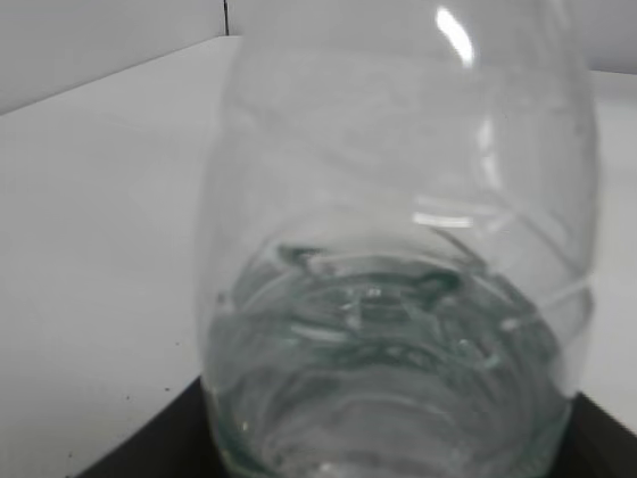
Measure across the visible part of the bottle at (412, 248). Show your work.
Real span ≈ 19.4 cm
Opposite edges: (199, 248), (592, 248)
Apparent span = 592 − 199 = 393 px
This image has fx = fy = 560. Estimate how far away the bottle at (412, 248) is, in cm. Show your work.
Distance = focal length × real span ÷ apparent span = 560 × 19.4 ÷ 393 = 27.6 cm
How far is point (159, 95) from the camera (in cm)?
47.9
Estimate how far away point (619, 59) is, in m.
0.602
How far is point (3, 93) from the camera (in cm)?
42.5
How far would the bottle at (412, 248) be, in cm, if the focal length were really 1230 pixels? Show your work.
Distance = focal length × real span ÷ apparent span = 1230 × 19.4 ÷ 393 = 60.7 cm
